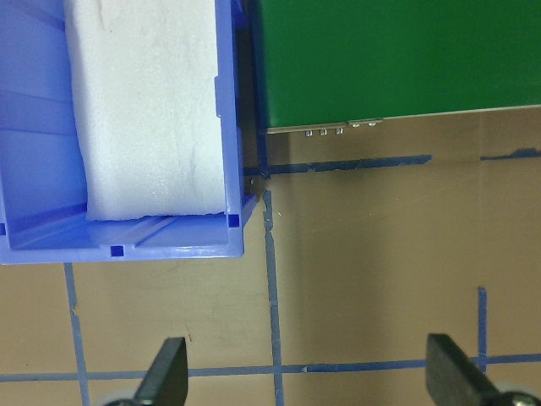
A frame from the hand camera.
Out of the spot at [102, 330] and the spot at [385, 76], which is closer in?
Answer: The spot at [385, 76].
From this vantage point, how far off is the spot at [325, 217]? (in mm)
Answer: 444 mm.
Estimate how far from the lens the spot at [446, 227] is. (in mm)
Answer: 441 mm.
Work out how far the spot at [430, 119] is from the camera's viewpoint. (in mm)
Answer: 425 mm.
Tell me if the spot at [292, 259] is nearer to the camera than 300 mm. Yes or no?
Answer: No.
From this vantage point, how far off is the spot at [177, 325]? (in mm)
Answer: 468 mm.
